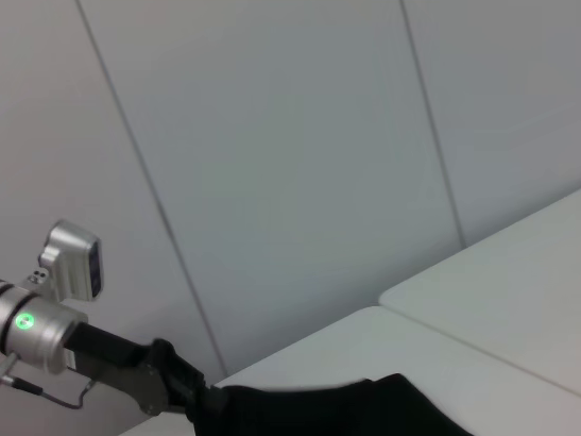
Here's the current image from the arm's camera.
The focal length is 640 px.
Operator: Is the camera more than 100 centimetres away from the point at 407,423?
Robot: No
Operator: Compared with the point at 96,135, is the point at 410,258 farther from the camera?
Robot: Yes
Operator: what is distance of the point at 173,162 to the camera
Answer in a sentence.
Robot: It's 79.3 centimetres away.
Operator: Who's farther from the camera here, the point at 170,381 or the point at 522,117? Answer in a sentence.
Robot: The point at 522,117 is deeper.
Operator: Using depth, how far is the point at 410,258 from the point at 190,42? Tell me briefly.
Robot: roughly 42.4 centimetres
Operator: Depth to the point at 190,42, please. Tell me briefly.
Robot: 77.2 centimetres or so.
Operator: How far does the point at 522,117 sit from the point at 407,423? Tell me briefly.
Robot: 54.0 centimetres or so.
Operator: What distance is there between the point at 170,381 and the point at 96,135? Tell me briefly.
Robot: Roughly 33.6 centimetres.
